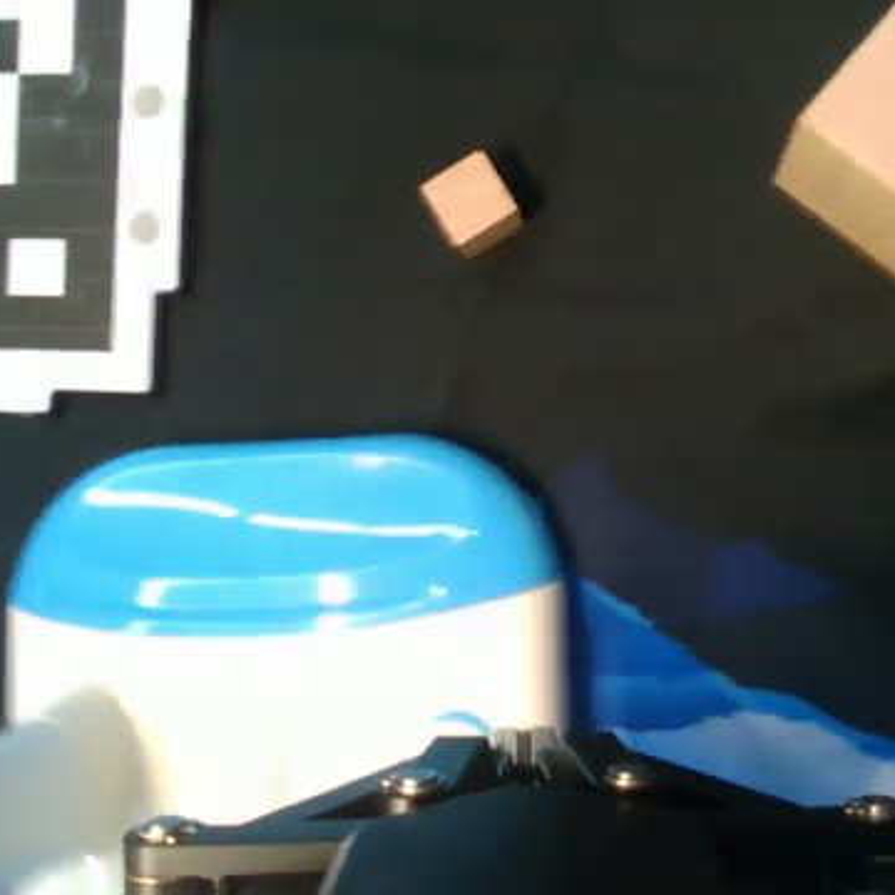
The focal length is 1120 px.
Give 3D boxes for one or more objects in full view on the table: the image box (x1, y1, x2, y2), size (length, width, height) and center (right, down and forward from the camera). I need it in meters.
- blue and white container: [7, 438, 567, 823]; [0.152, 0.097, 0.034]; [-0.044, 0.048, 0.321] m
- wooden block: [420, 152, 522, 256]; [0.023, 0.021, 0.017]; [0.008, -0.068, 0.321] m

